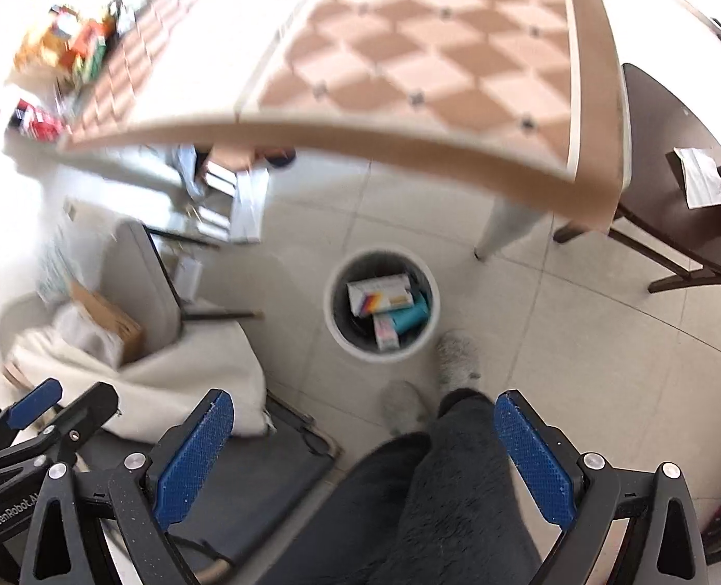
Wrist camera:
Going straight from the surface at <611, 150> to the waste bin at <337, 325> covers 63.6 cm.
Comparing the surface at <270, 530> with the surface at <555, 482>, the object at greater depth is the surface at <270, 530>.
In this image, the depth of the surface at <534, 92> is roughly 20.2 cm.
